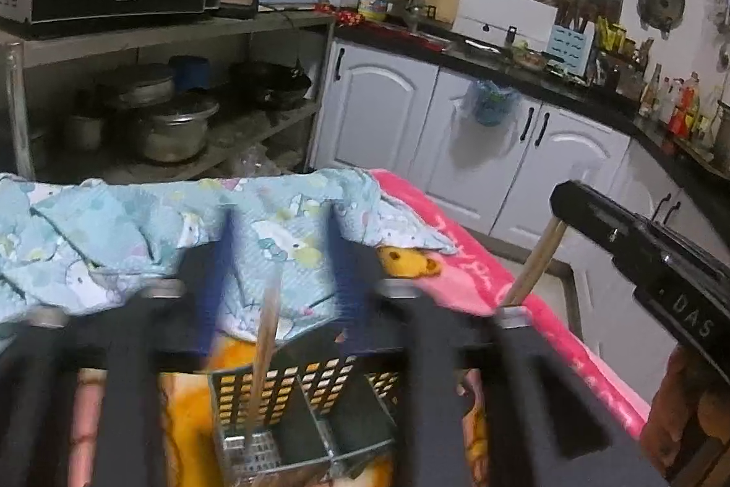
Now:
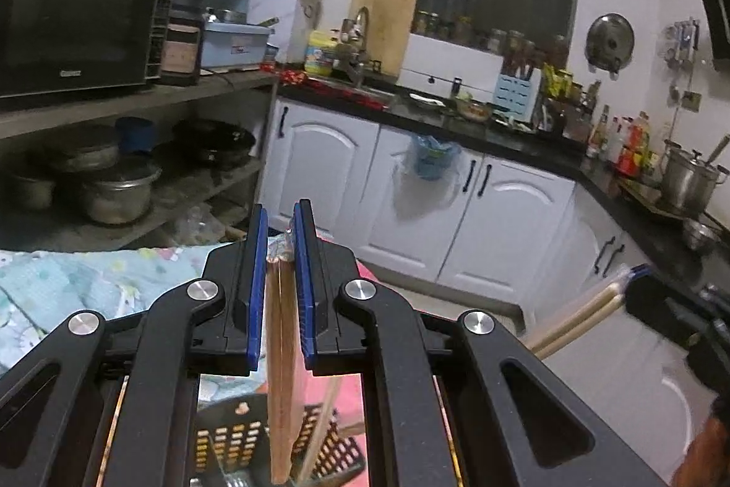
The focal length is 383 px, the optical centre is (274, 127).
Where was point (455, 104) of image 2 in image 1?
[511, 52]
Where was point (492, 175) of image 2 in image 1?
[550, 124]
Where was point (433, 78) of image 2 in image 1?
[488, 26]
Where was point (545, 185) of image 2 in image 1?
[601, 138]
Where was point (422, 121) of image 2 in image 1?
[481, 65]
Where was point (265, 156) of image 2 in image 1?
[321, 99]
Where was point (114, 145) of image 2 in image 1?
[169, 79]
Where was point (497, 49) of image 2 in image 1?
[551, 0]
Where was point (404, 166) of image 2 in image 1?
[463, 110]
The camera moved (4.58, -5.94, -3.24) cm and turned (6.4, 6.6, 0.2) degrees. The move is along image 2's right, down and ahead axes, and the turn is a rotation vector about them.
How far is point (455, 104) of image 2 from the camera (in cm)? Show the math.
Match in image 1: (511, 52)
Lens distortion: too large to triangulate
Depth by eye ≈ 166.2 cm
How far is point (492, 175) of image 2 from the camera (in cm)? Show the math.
Match in image 1: (550, 124)
Lens distortion: too large to triangulate
Depth by eye ≈ 122.5 cm
